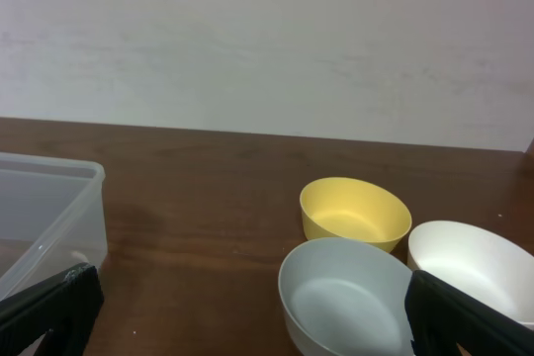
**Question:** The gripper needs to line up with the container @ (19, 214); what side-to-side move does that take, in inches? No need to be exact. Format: JSON Positive means left.
**Answer:** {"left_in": 9}

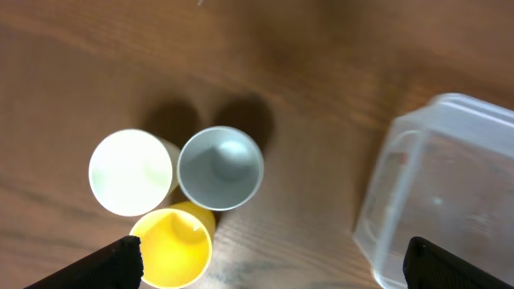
**Question:** The gripper needs to line up with the container @ (453, 195); what side-to-side move does that take, in inches? No need to be exact. Format: JSON Count left as positive.
**Answer:** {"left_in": -9}

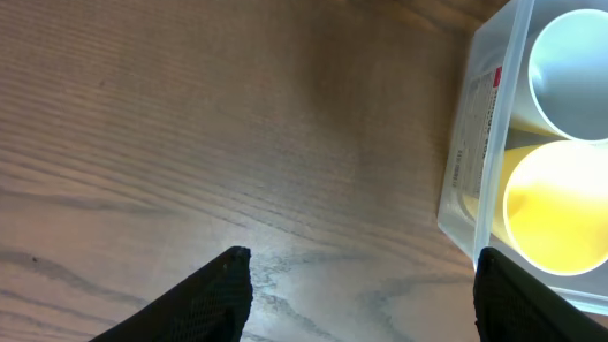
**Question:** The gripper needs to line up with the yellow cup @ (560, 219); what side-to-side move does that take, in inches? No need to be exact. Format: JSON Count left as positive.
**Answer:** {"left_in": -5}

